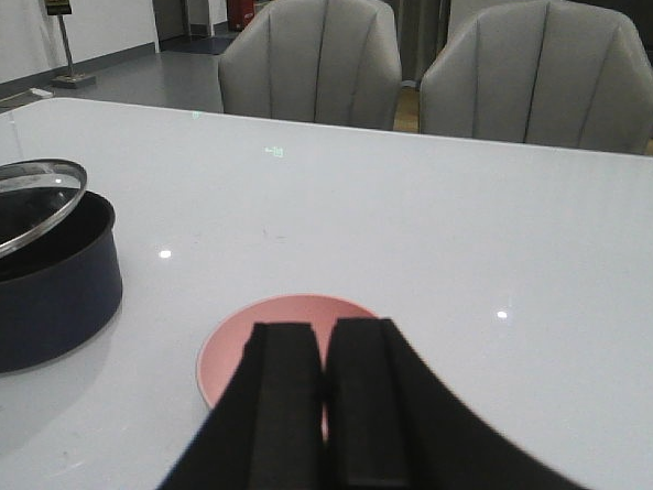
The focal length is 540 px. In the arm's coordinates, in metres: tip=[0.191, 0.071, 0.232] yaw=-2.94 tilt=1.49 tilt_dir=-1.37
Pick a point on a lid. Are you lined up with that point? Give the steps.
Lid: pixel (41, 192)
Going straight down, the gripper lands at: (324, 361)
Offset right in the picture: about -0.237 m
Offset up in the picture: about 0.331 m
Picture right, in the arm's axes = (cos(yaw), sin(yaw)) = (cos(-2.94), sin(-2.94)) = (-0.980, -0.200)
Picture up, in the arm's axes = (-sin(yaw), cos(yaw)) = (0.200, -0.980)
Move = offset right * picture right + offset up * picture up = -0.237 * (-0.980, -0.200) + 0.331 * (0.200, -0.980) = (0.298, -0.277) m
Goal = tip + move = (0.191, 0.071) + (0.298, -0.277) = (0.489, -0.206) m
Distance to move = sqrt(0.298^2 + (-0.277)^2) = 0.407 m
Lined up (within 0.02 m)? 0.407 >= 0.02, so no
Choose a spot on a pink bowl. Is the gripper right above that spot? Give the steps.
Pink bowl: pixel (221, 351)
Going straight down, the gripper lands at: (324, 361)
Offset right in the picture: about -0.076 m
Offset up in the picture: about 0.208 m
Picture right, in the arm's axes = (cos(yaw), sin(yaw)) = (cos(-2.94), sin(-2.94)) = (-0.980, -0.200)
Picture up, in the arm's axes = (-sin(yaw), cos(yaw)) = (0.200, -0.980)
Move = offset right * picture right + offset up * picture up = -0.076 * (-0.980, -0.200) + 0.208 * (0.200, -0.980) = (0.116, -0.189) m
Goal = tip + move = (0.191, 0.071) + (0.116, -0.189) = (0.307, -0.118) m
Distance to move = sqrt(0.116^2 + (-0.189)^2) = 0.222 m
Lined up (within 0.02 m)? 0.222 >= 0.02, so no
